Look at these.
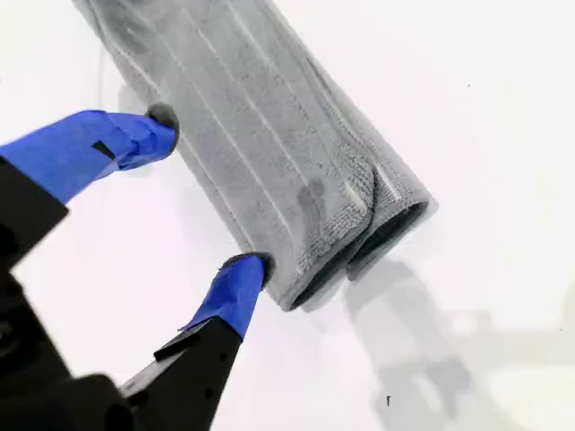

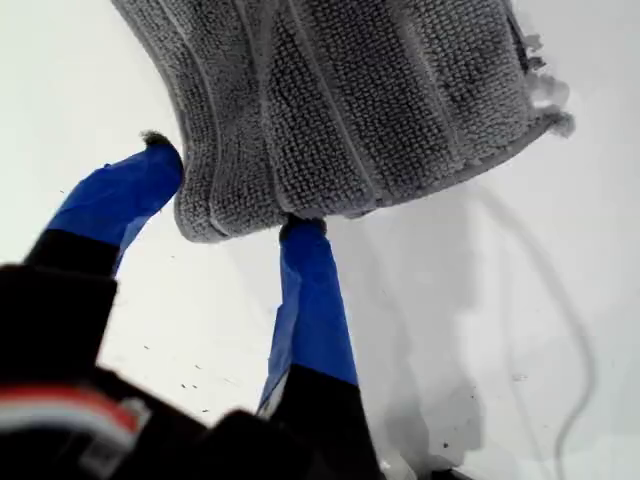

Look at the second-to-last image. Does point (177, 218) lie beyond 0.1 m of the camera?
yes
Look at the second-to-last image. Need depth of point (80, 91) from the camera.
0.376 m
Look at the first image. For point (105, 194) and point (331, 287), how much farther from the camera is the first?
0.112 m
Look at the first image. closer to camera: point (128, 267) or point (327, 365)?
point (327, 365)
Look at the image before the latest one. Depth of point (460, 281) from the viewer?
0.218 m
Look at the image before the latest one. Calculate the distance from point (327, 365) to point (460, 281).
0.102 m
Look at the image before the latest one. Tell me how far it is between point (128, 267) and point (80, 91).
0.169 m
